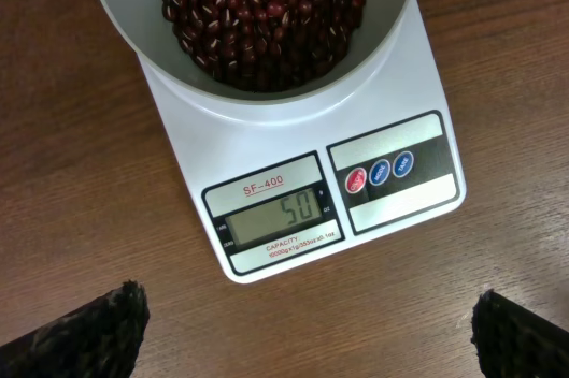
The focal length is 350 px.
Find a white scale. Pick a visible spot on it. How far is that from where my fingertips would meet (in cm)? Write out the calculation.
Where the fingertips would meet: at (313, 308), depth ≈ 9.5 cm
White scale: at (312, 179), depth ≈ 19.9 cm
Forward = object depth - fingertip depth = 19.9 - 9.5 = 10.4 cm
Right of the fingertips ≈ -0.2 cm
Down from the fingertips ≈ -3.7 cm
Total distance = sqrt(forward^2 + right^2 + down^2) = sqrt(10.4^2 + (-0.2)^2 + (-3.7)^2) = 11.0 cm
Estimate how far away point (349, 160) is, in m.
0.199
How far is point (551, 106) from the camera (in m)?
0.226
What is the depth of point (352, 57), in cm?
15.5
